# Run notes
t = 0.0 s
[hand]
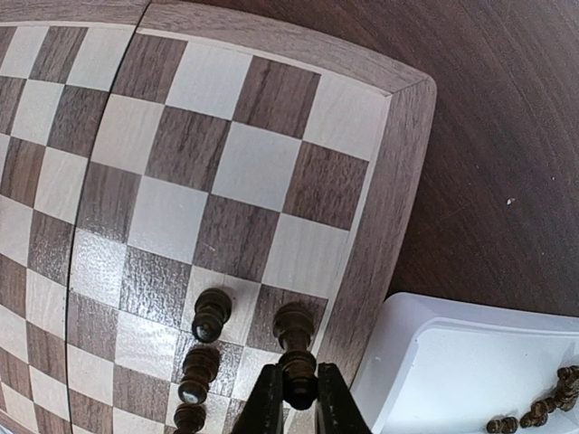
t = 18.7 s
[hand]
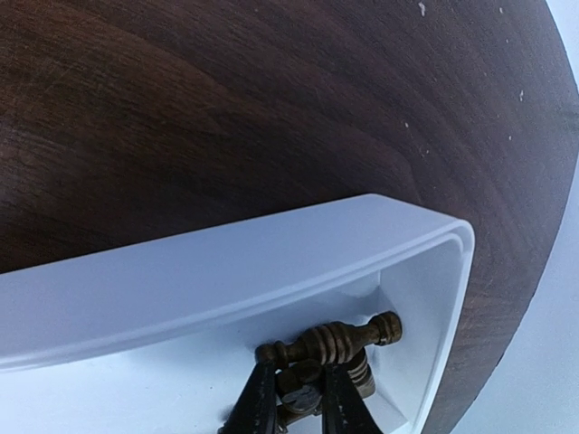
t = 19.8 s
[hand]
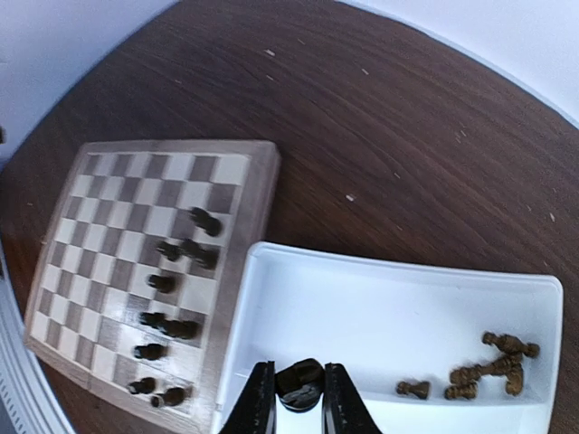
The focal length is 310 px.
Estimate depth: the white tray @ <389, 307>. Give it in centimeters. 24.3 centimetres.
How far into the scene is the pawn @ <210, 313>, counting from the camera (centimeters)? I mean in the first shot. 10.7 centimetres.
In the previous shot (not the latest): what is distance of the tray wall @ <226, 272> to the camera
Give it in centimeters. 6.3 centimetres.
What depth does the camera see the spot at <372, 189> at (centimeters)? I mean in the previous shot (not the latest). 11.4 centimetres.
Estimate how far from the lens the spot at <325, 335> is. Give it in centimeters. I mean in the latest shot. 24.2 centimetres.
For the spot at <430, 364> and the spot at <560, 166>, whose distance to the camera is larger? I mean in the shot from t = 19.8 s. The spot at <560, 166>.
